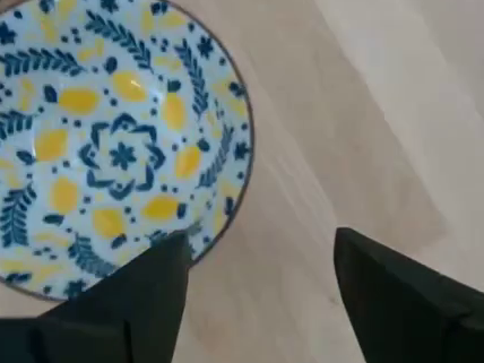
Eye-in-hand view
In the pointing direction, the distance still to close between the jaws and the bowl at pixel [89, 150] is 2.8 in.
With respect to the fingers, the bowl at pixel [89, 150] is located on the left.
